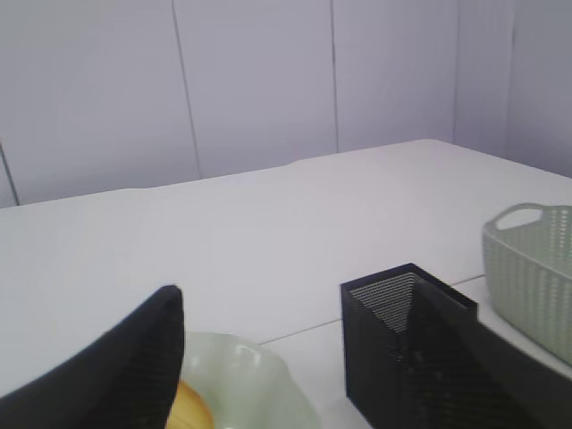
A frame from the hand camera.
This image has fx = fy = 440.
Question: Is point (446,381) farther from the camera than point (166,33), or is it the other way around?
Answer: point (166,33)

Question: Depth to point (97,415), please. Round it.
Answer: about 7 cm

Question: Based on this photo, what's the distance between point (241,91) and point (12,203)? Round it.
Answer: about 55 cm

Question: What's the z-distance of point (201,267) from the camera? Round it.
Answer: about 61 cm

